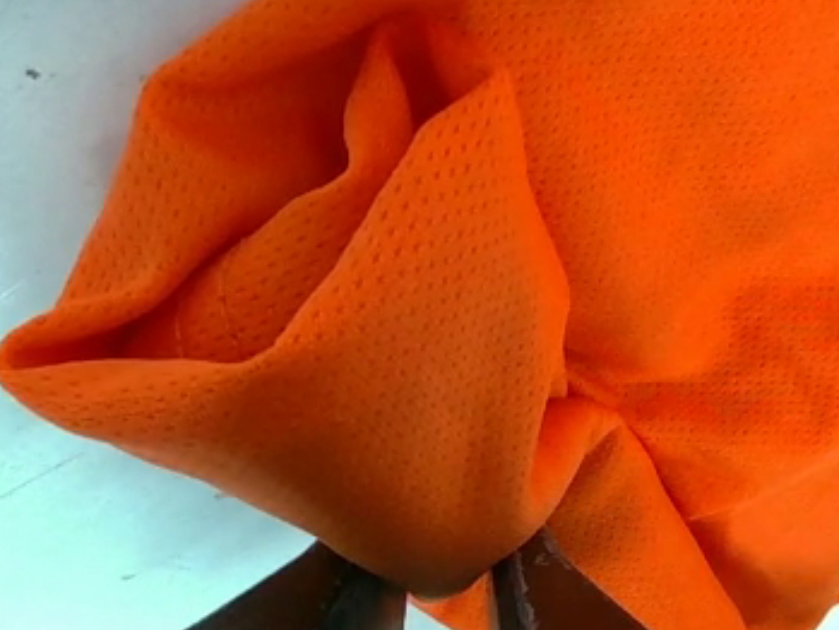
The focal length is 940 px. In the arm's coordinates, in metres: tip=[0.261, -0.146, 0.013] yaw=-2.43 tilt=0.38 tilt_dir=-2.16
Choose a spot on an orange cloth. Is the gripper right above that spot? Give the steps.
Orange cloth: pixel (724, 191)
Where the gripper would land: (437, 478)
Error right in the picture ≈ 0.042 m
Error up in the picture ≈ 0.047 m
Picture right, in the arm's axes = (cos(yaw), sin(yaw)) = (cos(-2.43), sin(-2.43)) = (-0.757, -0.653)
Picture up, in the arm's axes = (-sin(yaw), cos(yaw)) = (0.653, -0.757)
Move = error right × picture right + error up × picture up = 0.042 × (-0.757, -0.653) + 0.047 × (0.653, -0.757) = (-0.001, -0.063) m
Goal = tip + move = (0.261, -0.146) + (-0.001, -0.063) = (0.260, -0.209) m
Distance to move = √((-0.001)² + (-0.063)²) = 0.063 m
Lined up (within 0.02 m)? 0.063 ≥ 0.02, so no
